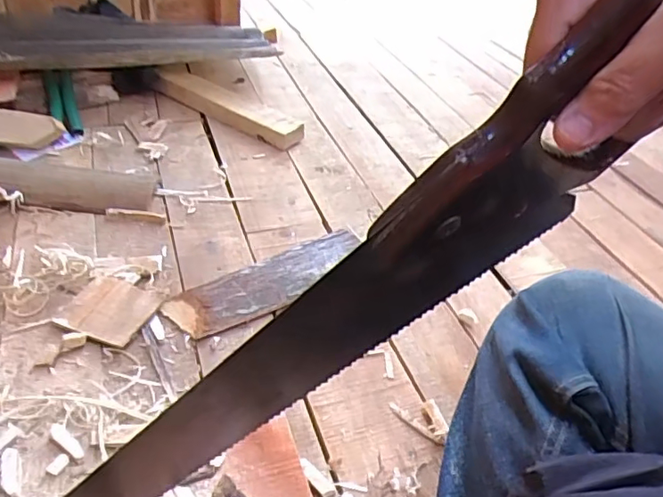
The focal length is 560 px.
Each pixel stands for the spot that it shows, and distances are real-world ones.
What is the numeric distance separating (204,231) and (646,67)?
60.7 cm

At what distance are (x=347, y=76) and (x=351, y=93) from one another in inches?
3.02

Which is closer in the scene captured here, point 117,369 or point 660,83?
point 660,83

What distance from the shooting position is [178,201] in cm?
77.6

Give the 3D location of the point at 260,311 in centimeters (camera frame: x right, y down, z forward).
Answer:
(-7.8, 6.9, 62.0)

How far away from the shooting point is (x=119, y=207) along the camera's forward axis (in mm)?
741

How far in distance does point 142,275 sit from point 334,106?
1.900 ft

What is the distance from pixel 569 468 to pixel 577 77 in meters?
0.217

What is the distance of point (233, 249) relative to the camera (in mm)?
710

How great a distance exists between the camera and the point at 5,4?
120.9 cm

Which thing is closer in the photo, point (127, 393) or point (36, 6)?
point (127, 393)

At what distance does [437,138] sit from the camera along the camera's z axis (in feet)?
3.257

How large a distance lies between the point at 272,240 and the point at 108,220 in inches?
8.49

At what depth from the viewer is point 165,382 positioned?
541mm

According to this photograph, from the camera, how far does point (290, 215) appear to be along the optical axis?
77.6cm

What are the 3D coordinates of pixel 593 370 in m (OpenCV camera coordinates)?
(0.165, 0.077, 0.354)

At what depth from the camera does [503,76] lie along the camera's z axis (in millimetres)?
1315

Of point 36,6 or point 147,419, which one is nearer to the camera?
point 147,419

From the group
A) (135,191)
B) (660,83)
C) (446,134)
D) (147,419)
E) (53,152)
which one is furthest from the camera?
(446,134)

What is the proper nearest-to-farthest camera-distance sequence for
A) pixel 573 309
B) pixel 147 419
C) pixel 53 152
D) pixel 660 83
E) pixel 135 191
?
pixel 660 83 < pixel 573 309 < pixel 147 419 < pixel 135 191 < pixel 53 152

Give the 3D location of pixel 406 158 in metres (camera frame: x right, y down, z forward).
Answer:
(0.125, -0.149, 0.938)

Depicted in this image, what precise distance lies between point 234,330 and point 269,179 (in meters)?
0.313

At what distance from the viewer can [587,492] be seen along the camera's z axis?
11.49 inches
